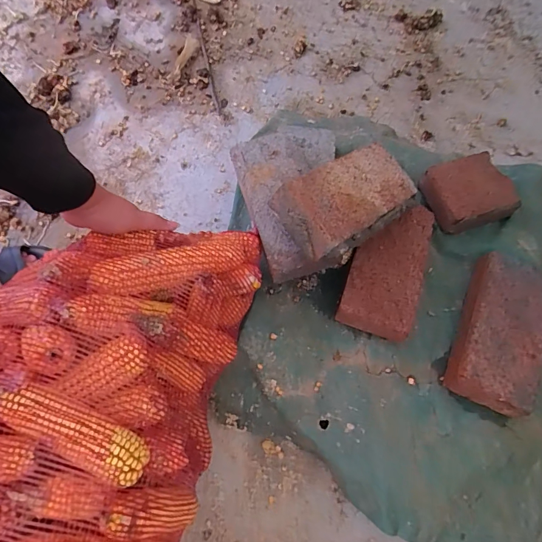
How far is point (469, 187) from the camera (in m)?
0.653
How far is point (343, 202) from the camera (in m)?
0.560
